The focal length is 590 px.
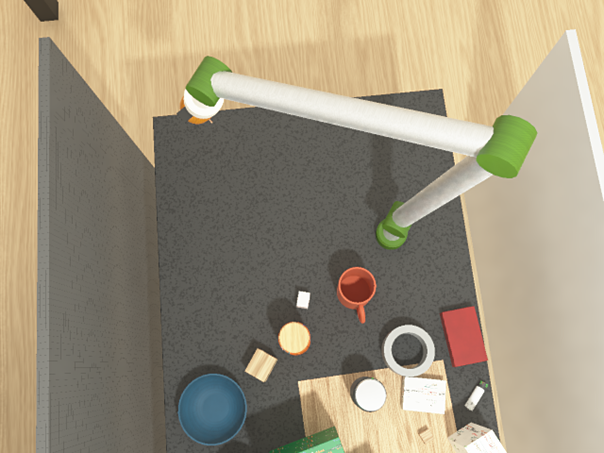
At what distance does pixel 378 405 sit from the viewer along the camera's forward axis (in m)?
1.154

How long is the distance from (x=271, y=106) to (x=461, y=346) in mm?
714

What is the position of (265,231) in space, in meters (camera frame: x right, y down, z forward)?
(-0.084, 0.012, 1.367)

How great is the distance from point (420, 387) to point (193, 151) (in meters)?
0.743

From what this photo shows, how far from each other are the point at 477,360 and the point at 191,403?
0.616m

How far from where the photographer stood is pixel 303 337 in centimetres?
117.9

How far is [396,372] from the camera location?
124.2 cm

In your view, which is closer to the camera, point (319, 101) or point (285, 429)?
point (319, 101)

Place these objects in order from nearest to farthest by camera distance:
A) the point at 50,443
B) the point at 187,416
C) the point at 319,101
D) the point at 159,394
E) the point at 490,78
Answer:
the point at 319,101 < the point at 50,443 < the point at 187,416 < the point at 159,394 < the point at 490,78

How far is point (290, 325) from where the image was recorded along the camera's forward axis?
1.185 m

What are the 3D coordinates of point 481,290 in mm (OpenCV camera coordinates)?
(614, 217, 2028)

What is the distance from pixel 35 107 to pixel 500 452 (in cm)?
198.2

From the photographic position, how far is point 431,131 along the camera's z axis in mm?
741

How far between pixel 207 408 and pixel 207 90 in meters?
0.713

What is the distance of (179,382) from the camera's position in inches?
50.91

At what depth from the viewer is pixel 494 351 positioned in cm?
195.8

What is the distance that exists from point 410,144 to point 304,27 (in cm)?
108.2

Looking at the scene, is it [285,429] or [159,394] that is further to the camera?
[159,394]

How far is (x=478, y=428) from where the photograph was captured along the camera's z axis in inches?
46.40

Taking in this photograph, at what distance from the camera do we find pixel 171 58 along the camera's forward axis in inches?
89.49

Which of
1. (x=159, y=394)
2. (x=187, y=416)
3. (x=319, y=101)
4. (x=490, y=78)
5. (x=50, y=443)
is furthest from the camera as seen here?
(x=490, y=78)

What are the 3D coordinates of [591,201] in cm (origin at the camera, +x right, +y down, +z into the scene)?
(59.0, -5.1, 121.2)
